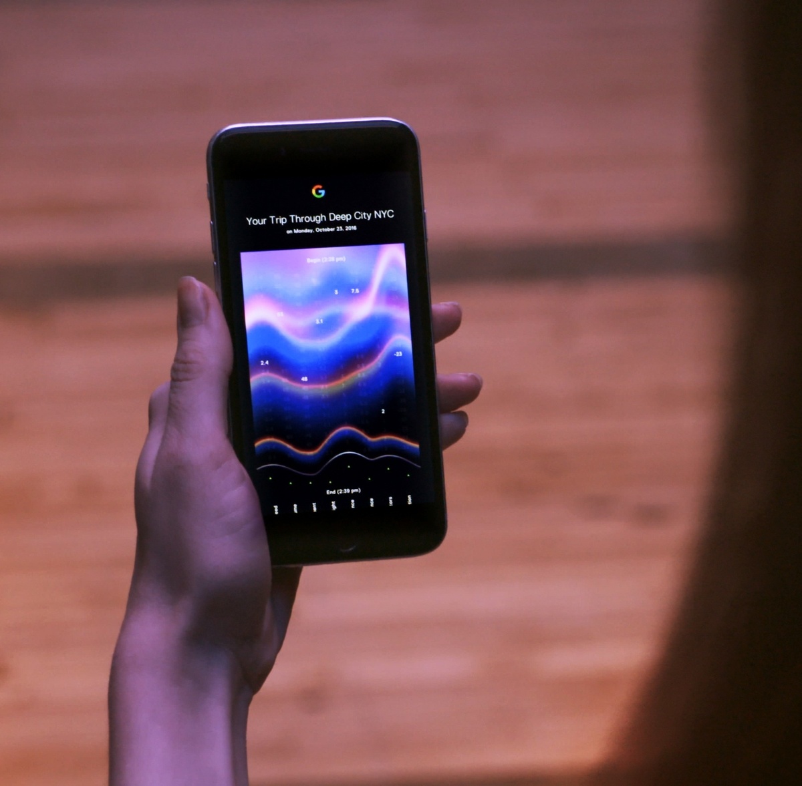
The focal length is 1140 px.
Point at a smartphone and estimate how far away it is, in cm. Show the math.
Position in the image: (329, 336)
Edge pixels: (303, 124), (357, 557)
Size in the image = √((357 − 303)² + (557 − 124)²) = 436 px
True size ≈ 15.6 cm
Distance from the camera = focal length × true size / size in the image = 1140 × 15.6 / 436 = 40.8 cm
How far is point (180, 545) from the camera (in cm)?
38.1
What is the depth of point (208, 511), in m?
0.38
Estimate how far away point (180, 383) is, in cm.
38.1
